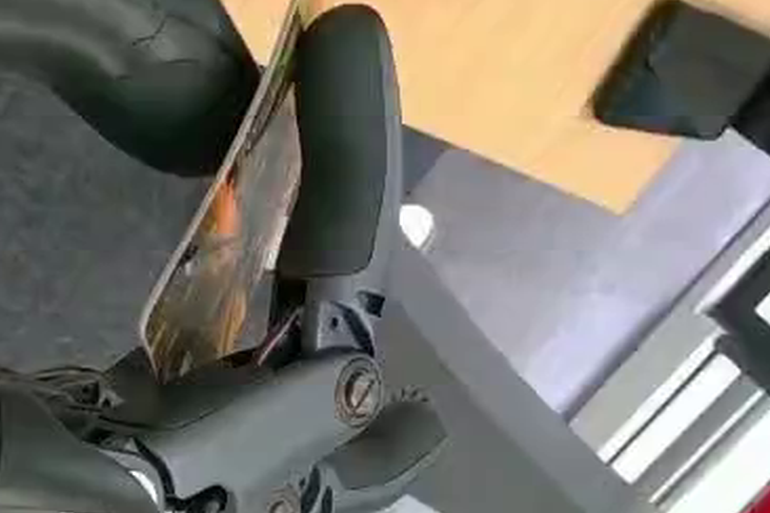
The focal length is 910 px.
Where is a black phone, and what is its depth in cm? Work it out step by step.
Pixel: (695, 66)
Opposite edges: (654, 131), (727, 20)
Size in the image = √((727 - 654)² + (131 - 20)²) = 133 px
Physical size ≈ 7.4 cm
Depth = focal length · physical size / size in the image = 910 · 7.4 / 133 = 50.6 cm
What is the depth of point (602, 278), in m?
2.884
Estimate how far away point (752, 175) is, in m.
3.088
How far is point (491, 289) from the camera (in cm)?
248.5
